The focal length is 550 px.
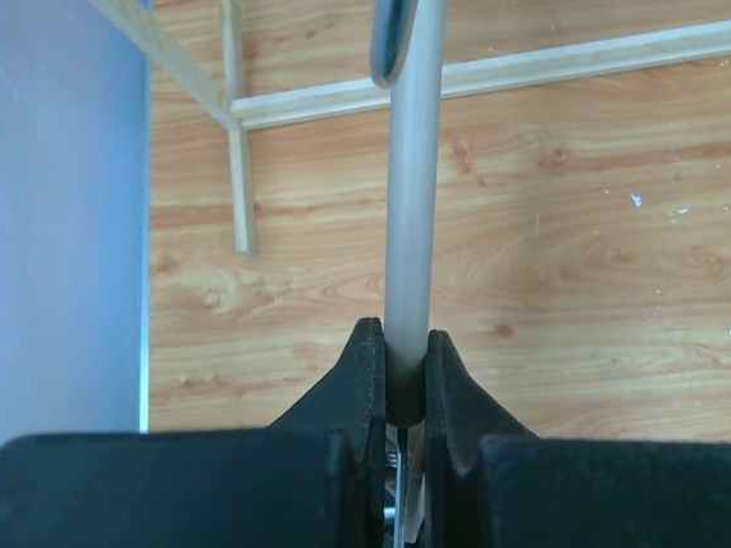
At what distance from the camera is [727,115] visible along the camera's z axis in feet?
1.582

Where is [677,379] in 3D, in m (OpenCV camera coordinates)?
(0.273, 0.092, 0.459)

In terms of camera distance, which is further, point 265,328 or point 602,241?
point 265,328

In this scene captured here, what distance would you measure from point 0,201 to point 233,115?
0.670 ft

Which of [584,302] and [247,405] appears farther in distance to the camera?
[247,405]

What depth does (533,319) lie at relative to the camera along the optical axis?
1.612 ft

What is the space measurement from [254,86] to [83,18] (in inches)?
6.63

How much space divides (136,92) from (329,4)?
228 millimetres

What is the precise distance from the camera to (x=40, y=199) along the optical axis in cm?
48.9

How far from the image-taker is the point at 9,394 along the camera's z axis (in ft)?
1.469

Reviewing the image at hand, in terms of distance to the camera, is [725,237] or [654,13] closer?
[725,237]

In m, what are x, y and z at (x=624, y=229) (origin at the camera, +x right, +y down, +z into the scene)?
(0.237, -0.040, 0.486)

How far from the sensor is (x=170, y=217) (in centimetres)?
57.8

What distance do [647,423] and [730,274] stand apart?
0.499 ft

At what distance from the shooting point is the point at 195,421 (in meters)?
0.540

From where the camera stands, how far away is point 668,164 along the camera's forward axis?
48.7 centimetres

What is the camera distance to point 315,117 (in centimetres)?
55.6

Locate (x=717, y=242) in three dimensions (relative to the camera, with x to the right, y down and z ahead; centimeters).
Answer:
(31.7, -2.8, 46.8)

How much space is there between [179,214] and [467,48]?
33.4 centimetres

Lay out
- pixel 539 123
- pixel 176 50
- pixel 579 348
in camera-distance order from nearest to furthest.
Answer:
pixel 176 50, pixel 579 348, pixel 539 123

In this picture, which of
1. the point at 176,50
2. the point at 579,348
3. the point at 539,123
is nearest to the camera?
the point at 176,50

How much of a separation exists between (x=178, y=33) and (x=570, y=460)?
67.0 centimetres

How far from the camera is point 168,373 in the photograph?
553 mm
